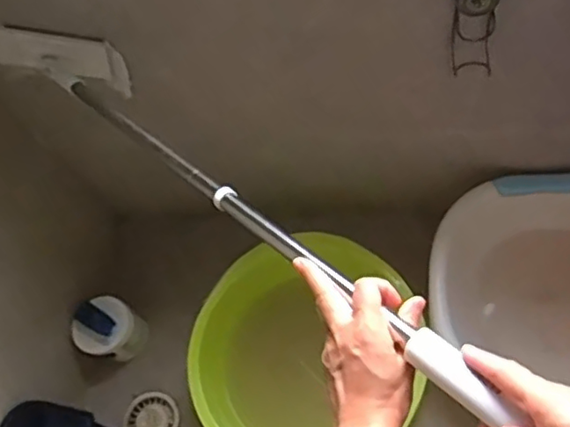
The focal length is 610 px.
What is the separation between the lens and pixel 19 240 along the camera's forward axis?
1199 mm

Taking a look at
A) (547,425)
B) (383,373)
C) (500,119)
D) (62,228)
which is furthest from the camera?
(62,228)

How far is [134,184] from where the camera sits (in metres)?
1.43

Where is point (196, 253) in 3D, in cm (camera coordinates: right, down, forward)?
(-19.7, 9.1, 148.7)

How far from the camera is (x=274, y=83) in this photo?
1110 millimetres

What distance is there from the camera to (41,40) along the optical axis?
3.143ft

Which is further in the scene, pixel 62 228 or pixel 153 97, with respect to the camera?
pixel 62 228

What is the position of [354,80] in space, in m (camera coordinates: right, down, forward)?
(0.126, -0.240, 1.089)

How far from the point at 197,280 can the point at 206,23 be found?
0.68 meters

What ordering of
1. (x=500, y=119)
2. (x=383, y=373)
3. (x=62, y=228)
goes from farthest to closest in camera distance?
(x=62, y=228) → (x=500, y=119) → (x=383, y=373)

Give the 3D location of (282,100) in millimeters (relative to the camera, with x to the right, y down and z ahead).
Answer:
(0, -211, 1150)

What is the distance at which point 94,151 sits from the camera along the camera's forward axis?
1356 millimetres

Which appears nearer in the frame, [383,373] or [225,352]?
[383,373]

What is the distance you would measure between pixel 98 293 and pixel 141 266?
10.6 cm

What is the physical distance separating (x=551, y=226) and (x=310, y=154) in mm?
542

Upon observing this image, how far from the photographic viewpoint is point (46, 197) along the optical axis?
4.183 ft

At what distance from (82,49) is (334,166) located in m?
0.53

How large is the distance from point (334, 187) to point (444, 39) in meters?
0.46

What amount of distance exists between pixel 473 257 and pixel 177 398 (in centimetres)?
70.1

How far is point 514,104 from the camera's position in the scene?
107.5 cm

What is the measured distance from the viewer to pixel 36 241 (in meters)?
1.25

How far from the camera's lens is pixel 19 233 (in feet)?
3.93
